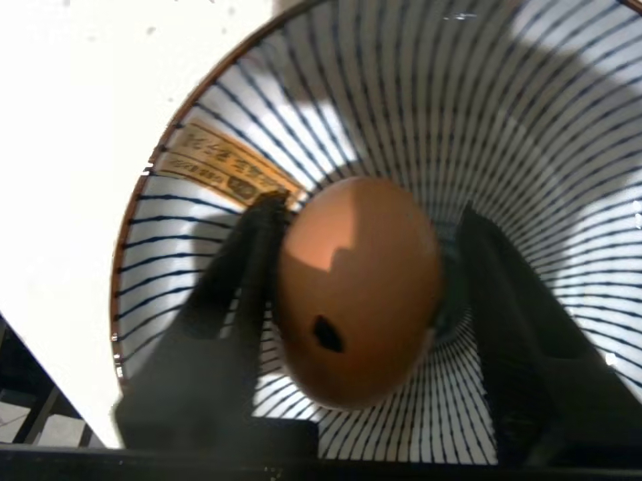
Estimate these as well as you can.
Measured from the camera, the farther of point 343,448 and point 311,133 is point 343,448.
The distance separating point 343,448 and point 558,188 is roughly eleven centimetres.
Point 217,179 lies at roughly twelve centimetres from the camera.
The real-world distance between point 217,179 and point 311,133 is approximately three centimetres.
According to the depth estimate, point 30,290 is thirteen centimetres from the camera.
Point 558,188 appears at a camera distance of thirteen centimetres.
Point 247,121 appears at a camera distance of eleven centimetres.
